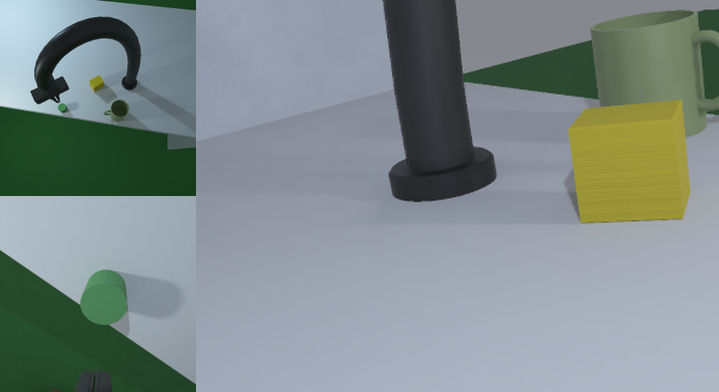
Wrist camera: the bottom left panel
Input: tool tip to the cylinder at column 104, row 297, distance please
I need it in inches. Number only.
Output: 3.1
